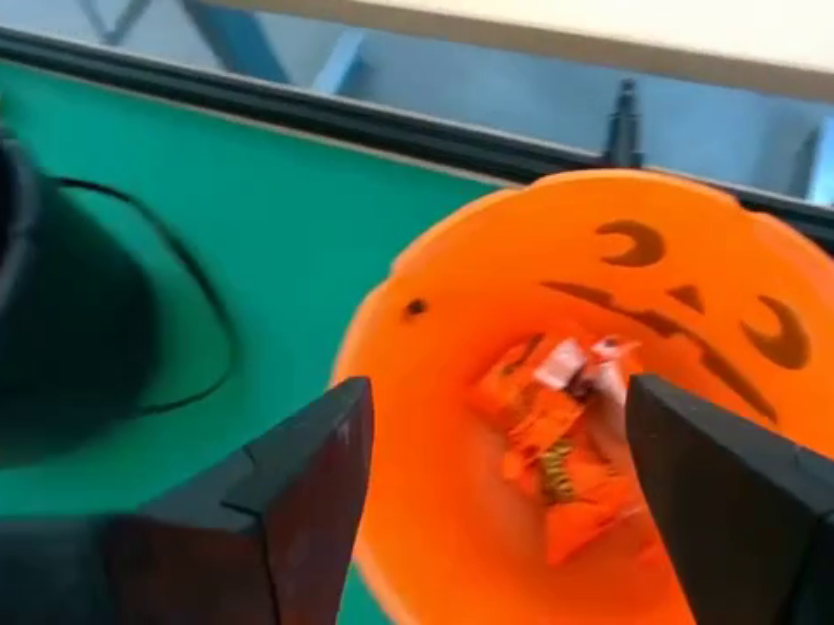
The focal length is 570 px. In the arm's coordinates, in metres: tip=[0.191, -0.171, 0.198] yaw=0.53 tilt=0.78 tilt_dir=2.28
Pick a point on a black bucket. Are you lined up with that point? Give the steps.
Black bucket: pixel (25, 328)
Where the gripper would land if lowered vertically: (532, 496)
Error right in the picture: about -0.206 m
Error up in the picture: about 0.058 m
Picture right, in the arm's axes = (cos(yaw), sin(yaw)) = (cos(0.53), sin(0.53)) = (0.863, 0.506)
Picture up, in the arm's axes = (-sin(yaw), cos(yaw)) = (-0.506, 0.863)
Move = error right * picture right + error up * picture up = -0.206 * (0.863, 0.506) + 0.058 * (-0.506, 0.863) = (-0.207, -0.054) m
Goal = tip + move = (0.191, -0.171) + (-0.207, -0.054) = (-0.016, -0.225) m
Distance to move = sqrt((-0.207)^2 + (-0.054)^2) = 0.214 m
Lined up (within 0.02 m)? 0.214 >= 0.02, so no
